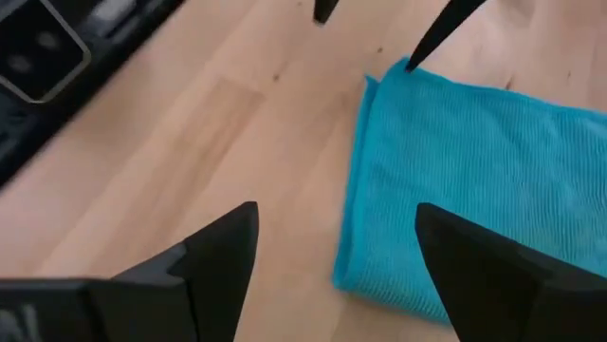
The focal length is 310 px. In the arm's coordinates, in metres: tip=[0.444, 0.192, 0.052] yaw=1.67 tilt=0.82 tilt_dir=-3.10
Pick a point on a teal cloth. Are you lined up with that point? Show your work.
Teal cloth: at (477, 150)
Where the gripper would land if lowered straight down: (318, 256)
Offset right in the image ≈ 0.099 m
Offset up in the image ≈ 0.064 m
Image right, in the arm's axes = (cos(yaw), sin(yaw)) = (cos(1.67), sin(1.67)) = (-0.099, 0.995)
Image up, in the arm's axes = (-sin(yaw), cos(yaw)) = (-0.995, -0.099)
Move = offset right · image right + offset up · image up = 0.099 · (-0.099, 0.995) + 0.064 · (-0.995, -0.099) = (-0.073, 0.092) m
Target = tip + move = (0.444, 0.192) + (-0.073, 0.092) = (0.371, 0.284) m
Distance to move = √((-0.073)² + 0.092²) = 0.117 m
Lined up (within 0.02 m)? 0.117 ≥ 0.02, so no
